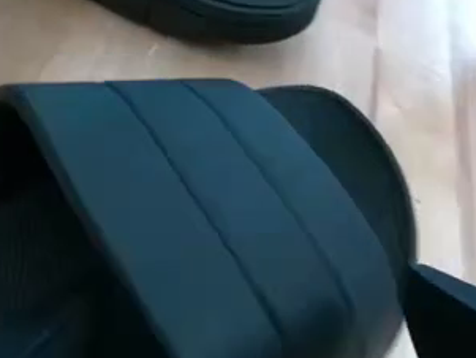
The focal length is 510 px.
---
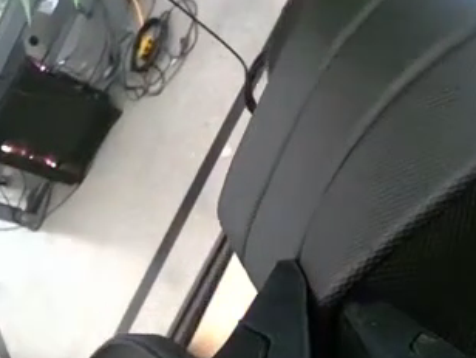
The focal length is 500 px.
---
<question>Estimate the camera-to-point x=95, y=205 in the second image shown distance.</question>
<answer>232.7cm</answer>
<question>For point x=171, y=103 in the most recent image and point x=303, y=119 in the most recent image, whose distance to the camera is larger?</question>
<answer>point x=171, y=103 in the most recent image</answer>
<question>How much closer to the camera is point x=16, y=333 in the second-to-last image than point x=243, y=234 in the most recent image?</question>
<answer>6.0cm</answer>
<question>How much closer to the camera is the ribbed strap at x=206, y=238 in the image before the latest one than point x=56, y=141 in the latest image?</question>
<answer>225.0cm</answer>
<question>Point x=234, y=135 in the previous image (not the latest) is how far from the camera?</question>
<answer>12.9cm</answer>
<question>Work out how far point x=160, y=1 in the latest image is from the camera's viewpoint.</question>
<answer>248.4cm</answer>
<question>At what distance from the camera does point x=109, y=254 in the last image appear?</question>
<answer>211.8cm</answer>
